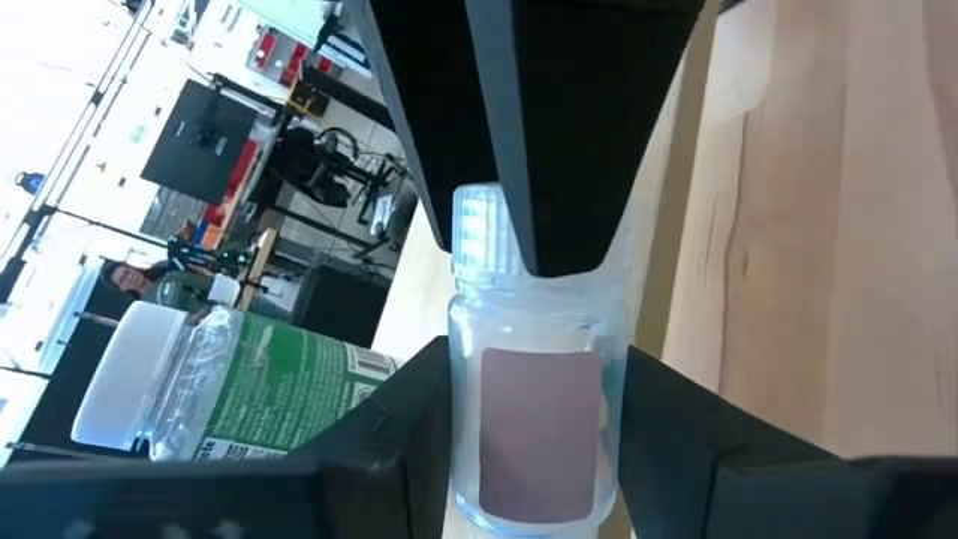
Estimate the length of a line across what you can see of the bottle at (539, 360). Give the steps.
Real size ≈ 3.1 cm
Edge pixels: (451, 360), (626, 360)
Size in the image = 626 - 451 = 175 px
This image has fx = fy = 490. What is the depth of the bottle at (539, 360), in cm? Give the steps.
Distance = focal length * real size / size in the image = 490 * 3.1 / 175 = 8.7 cm
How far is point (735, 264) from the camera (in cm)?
27.4
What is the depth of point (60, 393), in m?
2.766
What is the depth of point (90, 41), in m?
3.682
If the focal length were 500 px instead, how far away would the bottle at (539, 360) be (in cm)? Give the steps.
Distance = focal length * real size / size in the image = 500 * 3.1 / 175 = 8.9 cm
